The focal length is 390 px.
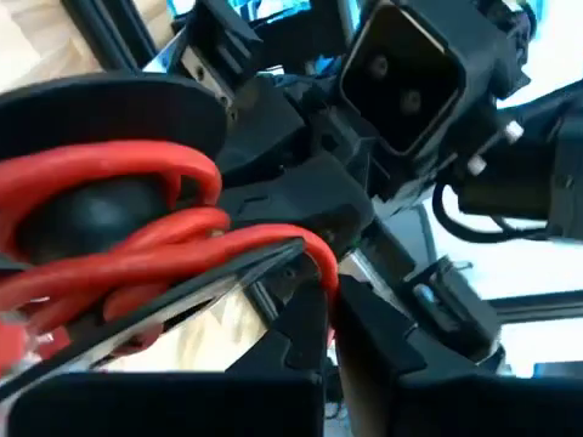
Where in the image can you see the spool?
(77, 112)

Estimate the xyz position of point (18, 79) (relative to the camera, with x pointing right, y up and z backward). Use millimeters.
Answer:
(-185, 94, -262)

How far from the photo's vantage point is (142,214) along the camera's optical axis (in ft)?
0.277

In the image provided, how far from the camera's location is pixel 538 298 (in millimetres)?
536

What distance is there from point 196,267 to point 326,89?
0.340ft

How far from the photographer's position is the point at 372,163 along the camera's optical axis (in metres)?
0.155

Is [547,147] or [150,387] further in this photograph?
[547,147]

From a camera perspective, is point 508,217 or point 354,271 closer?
point 354,271

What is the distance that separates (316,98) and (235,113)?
0.034 meters

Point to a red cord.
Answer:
(113, 182)

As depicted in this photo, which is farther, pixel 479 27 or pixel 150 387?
pixel 479 27

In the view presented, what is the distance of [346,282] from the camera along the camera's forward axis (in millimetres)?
94

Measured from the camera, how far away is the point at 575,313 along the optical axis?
1.701 ft

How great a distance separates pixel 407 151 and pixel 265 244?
0.080 meters

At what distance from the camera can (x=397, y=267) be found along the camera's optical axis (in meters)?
0.150

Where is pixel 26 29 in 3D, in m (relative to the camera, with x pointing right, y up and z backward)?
(-0.187, 0.133, -0.273)

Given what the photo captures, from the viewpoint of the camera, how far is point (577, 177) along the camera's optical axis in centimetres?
16.8

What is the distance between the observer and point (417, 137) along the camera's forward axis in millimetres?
145

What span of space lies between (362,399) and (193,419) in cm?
4.6
